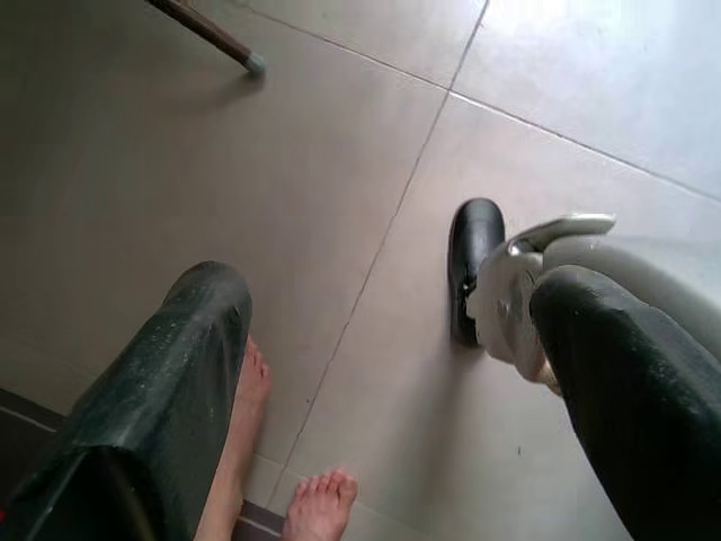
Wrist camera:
Need to know the nearer one: the floor tiles seen at (373, 134) or the point at (193, 512).
=> point at (193, 512)
Which is nearest the camera out of the point at (683, 160) and the point at (279, 504)?
=> point at (683, 160)
I want the depth gap: how far behind the point at (215, 287) is the point at (666, 111) in mm? Digits only.
=> 503
